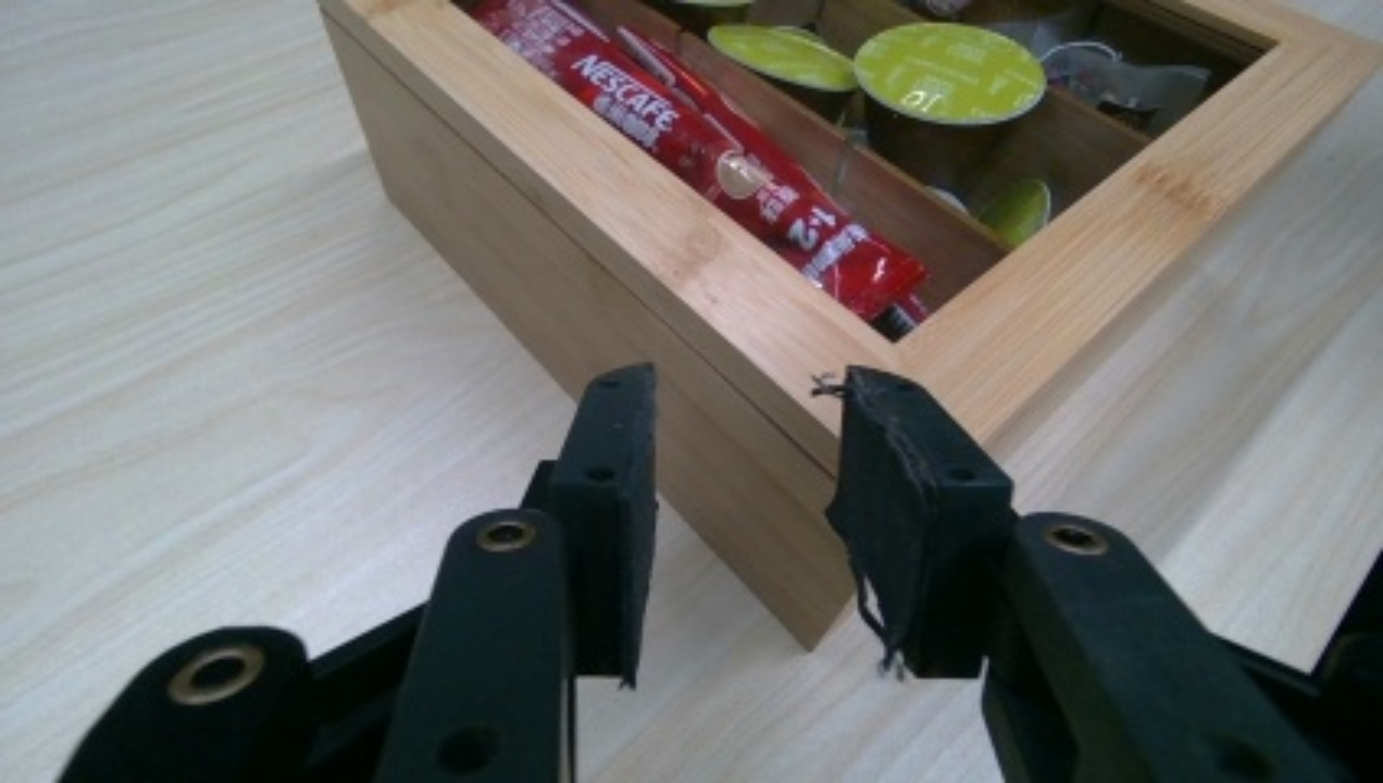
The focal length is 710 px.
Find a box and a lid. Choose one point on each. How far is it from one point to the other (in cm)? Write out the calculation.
Box: at (618, 272), depth ≈ 15.2 cm
Lid: at (947, 73), depth ≈ 19.9 cm
Difference across the image ≈ 10.9 cm
Depth difference = 19.9 − 15.2 = 4.7 cm
Total distance = √(difference across the image² + depth difference²) = √(10.9² + 4.7²) = 11.9 cm
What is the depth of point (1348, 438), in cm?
23.3
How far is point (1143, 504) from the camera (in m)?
0.21
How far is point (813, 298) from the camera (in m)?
0.14
